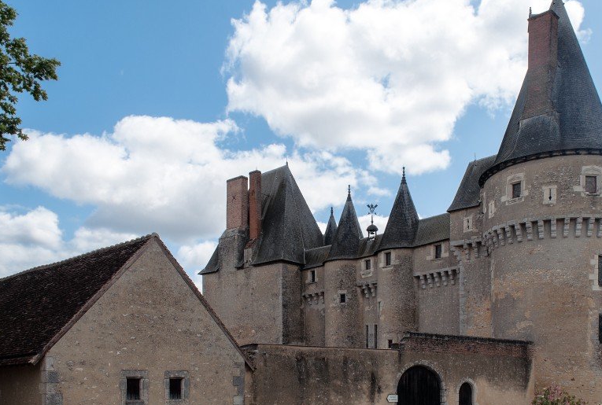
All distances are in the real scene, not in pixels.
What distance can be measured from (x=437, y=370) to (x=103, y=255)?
41.6 feet

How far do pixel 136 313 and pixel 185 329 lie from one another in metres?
1.59

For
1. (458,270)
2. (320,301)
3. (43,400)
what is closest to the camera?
(43,400)

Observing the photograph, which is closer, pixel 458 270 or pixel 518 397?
pixel 518 397

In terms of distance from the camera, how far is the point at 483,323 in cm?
3464

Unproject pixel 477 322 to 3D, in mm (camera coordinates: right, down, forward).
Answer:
(8368, 5680, 35027)

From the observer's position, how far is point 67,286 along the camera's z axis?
20.7 m

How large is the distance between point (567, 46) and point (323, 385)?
65.7 ft

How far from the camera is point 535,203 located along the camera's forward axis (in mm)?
30120

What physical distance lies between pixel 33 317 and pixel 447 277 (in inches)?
891

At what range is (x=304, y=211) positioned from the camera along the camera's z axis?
163 ft

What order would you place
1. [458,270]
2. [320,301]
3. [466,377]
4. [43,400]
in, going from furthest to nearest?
[320,301], [458,270], [466,377], [43,400]

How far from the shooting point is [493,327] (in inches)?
1266

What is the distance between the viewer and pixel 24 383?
18410 millimetres

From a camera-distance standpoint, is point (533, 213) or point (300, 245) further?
point (300, 245)

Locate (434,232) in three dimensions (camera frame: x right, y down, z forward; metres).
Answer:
(7.07, 1.58, 39.13)

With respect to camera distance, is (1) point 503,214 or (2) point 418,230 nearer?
(1) point 503,214

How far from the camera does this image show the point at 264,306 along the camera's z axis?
45.9 metres

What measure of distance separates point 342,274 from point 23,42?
89.1ft

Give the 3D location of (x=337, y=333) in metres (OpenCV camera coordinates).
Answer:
(2.08, 7.47, 42.52)

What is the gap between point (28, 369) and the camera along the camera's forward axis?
18.2 meters

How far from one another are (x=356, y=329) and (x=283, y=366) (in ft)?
66.8

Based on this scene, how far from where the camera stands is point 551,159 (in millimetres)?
30085
